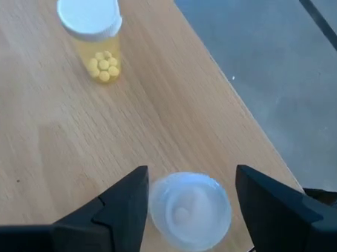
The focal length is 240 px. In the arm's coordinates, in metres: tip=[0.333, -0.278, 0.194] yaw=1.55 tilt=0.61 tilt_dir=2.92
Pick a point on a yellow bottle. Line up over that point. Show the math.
Yellow bottle: at (96, 39)
Where the gripper would land: (196, 174)
Offset right in the image ≈ -0.047 m
Offset up in the image ≈ 0.058 m
Image right, in the arm's axes = (cos(yaw), sin(yaw)) = (cos(1.55), sin(1.55)) = (0.021, 1.000)
Image up, in the arm's axes = (-sin(yaw), cos(yaw)) = (-1.000, 0.021)
Move = offset right × image right + offset up × image up = -0.047 × (0.021, 1.000) + 0.058 × (-1.000, 0.021) = (-0.059, -0.046) m
Target = tip + move = (0.333, -0.278) + (-0.059, -0.046) = (0.274, -0.324) m
Distance to move = √((-0.059)² + (-0.046)²) = 0.075 m
Lined up already (within 0.02 m)? 0.075 ≥ 0.02, so no
